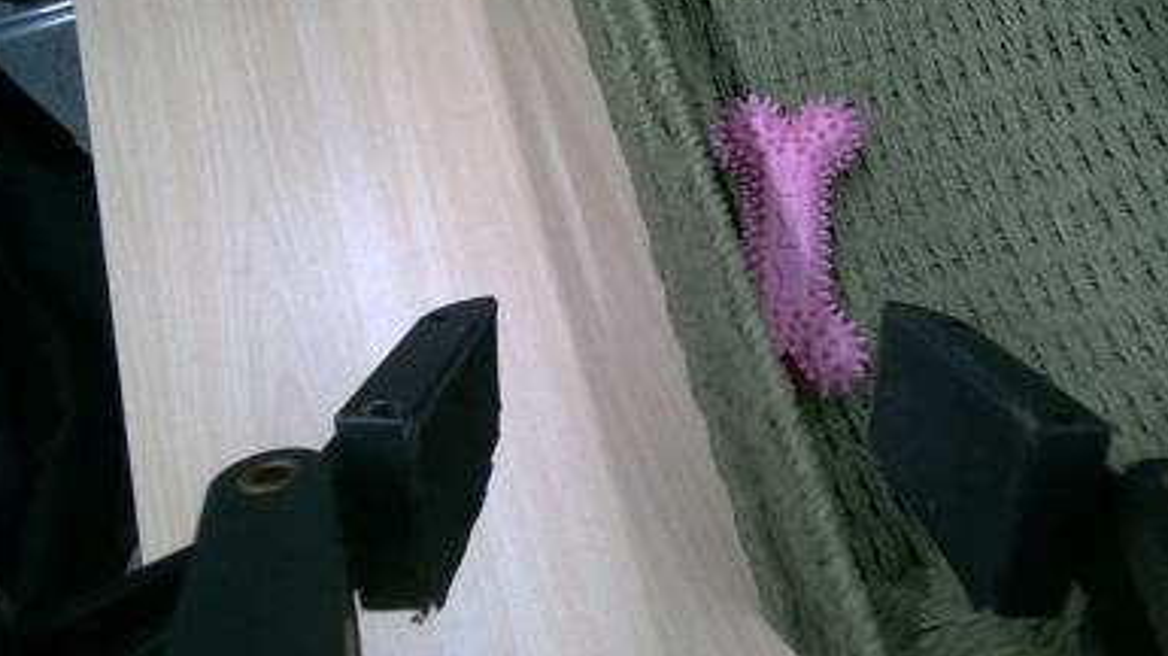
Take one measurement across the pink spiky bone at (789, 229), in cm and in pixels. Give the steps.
Real size: about 9.7 cm
Edge pixels: (788, 116), (791, 368)
Size in pixels = sqrt((791 - 788)^2 + (368 - 116)^2) = 252 px
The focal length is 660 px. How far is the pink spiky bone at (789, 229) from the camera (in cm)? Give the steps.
Distance from the camera = focal length * real size / size in pixels = 660 * 9.7 / 252 = 25.4 cm
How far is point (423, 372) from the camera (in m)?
0.078
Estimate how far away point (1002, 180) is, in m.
0.272
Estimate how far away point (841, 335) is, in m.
0.231
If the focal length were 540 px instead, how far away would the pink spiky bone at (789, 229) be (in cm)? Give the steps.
Distance from the camera = focal length * real size / size in pixels = 540 * 9.7 / 252 = 20.8 cm
